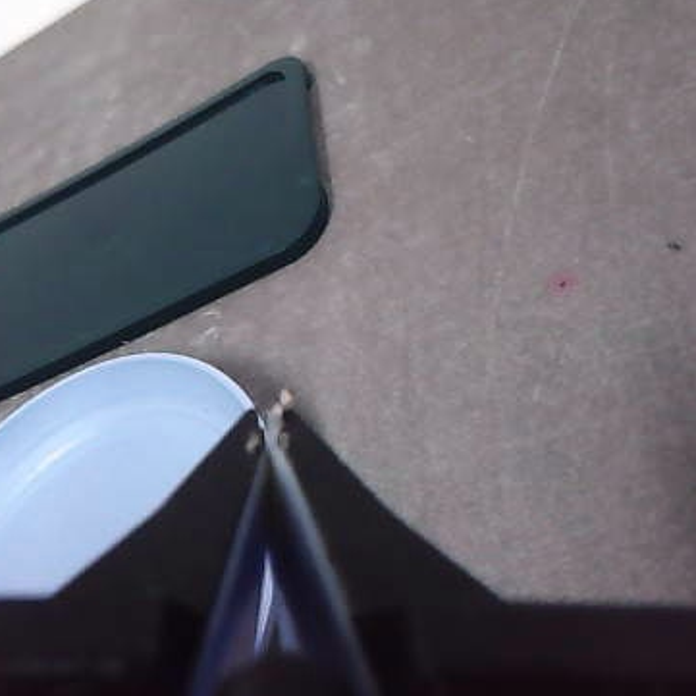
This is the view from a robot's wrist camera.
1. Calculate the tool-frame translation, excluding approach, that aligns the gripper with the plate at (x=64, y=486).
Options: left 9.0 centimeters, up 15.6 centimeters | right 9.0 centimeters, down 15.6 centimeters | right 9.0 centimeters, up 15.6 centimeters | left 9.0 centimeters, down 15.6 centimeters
left 9.0 centimeters, down 15.6 centimeters
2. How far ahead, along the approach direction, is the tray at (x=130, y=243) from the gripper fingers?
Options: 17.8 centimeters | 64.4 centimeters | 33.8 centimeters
33.8 centimeters
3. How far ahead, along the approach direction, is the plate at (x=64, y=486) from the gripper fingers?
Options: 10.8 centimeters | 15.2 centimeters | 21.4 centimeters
21.4 centimeters
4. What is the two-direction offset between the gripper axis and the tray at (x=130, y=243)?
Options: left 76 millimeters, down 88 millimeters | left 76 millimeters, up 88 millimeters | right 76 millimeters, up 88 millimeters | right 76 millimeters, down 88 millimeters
left 76 millimeters, down 88 millimeters
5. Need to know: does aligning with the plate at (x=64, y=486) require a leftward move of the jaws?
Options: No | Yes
Yes
